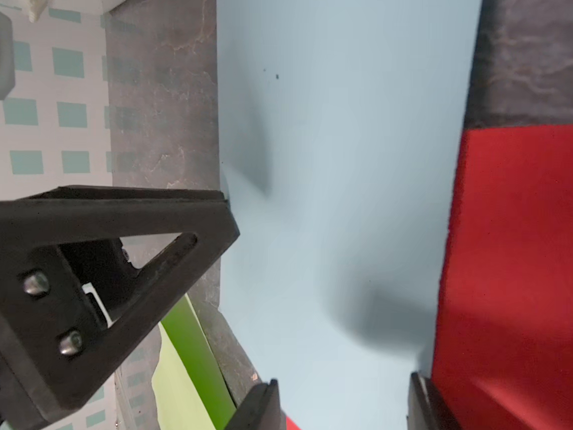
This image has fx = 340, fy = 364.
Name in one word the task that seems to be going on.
Folding
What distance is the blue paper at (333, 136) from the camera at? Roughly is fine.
5in
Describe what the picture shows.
A black gripper is close to flat light blue and red pieces of material on a dark marbled surface, with a white and teal checked pattern off to the left.
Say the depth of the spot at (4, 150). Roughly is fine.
19in
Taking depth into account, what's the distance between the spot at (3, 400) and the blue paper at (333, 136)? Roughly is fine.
5in
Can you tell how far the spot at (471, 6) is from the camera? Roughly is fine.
3in
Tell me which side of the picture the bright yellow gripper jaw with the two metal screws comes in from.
The jaw with the two metal screws is black, not yellow, and it comes in from the left.
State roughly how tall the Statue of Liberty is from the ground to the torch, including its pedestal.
It is about 93 metres tall, including its pedestal.
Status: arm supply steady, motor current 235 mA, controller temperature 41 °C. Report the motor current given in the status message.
235 mA
